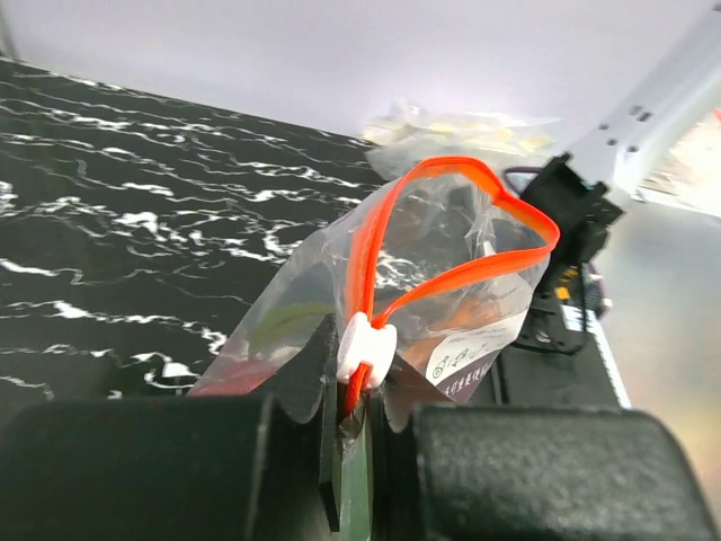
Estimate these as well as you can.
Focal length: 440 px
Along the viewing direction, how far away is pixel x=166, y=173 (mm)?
520
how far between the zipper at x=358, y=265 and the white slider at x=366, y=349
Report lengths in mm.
32
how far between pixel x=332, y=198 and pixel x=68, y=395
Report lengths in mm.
345
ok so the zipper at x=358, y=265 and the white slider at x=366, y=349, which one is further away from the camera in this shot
zipper
